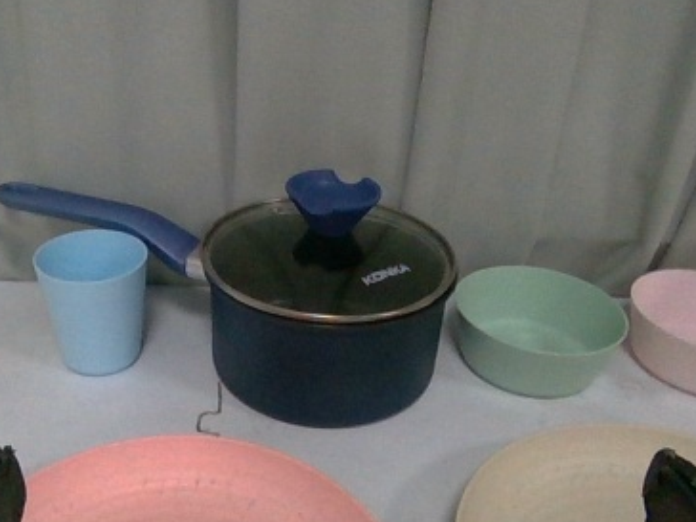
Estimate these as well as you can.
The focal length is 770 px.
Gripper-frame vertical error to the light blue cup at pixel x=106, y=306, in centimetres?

down: 19.2

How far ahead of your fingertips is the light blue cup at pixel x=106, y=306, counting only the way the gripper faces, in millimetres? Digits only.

358

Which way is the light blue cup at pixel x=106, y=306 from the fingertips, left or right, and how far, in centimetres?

left: 10.2

